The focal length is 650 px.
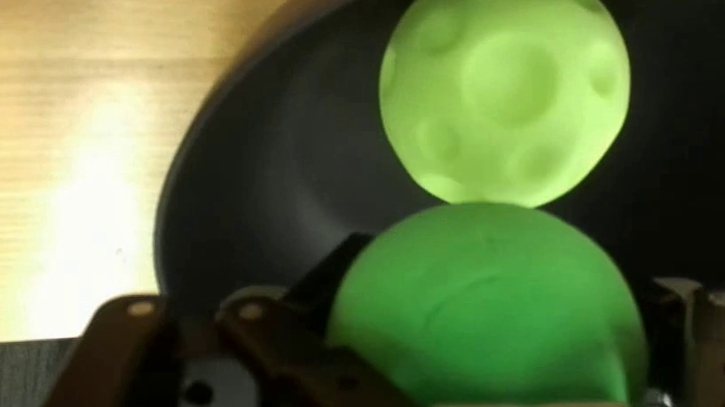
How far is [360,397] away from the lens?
86 mm

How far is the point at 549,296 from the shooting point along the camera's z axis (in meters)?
0.12

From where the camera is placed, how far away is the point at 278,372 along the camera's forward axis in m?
0.10

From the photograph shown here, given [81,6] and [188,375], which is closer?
[188,375]

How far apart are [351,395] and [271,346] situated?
2.3 centimetres

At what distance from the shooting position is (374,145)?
0.23 metres

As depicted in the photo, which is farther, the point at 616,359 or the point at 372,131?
the point at 372,131

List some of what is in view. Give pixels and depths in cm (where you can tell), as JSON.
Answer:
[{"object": "pale green ball", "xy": [507, 78]}, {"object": "black bowl", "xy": [281, 150], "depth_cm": 22.3}, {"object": "table", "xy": [3, 185], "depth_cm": 22.6}]

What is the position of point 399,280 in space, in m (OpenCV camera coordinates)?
(0.007, 0.014, 0.121)

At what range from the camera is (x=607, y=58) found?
0.18 metres

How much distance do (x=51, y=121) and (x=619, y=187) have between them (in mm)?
195

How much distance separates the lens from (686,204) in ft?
0.71

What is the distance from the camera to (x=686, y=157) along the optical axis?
0.21 meters

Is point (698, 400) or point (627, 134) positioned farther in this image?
point (627, 134)

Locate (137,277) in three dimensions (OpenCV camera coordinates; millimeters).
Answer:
(-90, 30, 258)

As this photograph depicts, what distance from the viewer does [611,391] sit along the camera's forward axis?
0.366 ft

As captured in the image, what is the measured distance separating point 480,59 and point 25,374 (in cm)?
135.4

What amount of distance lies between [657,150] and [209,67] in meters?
0.15
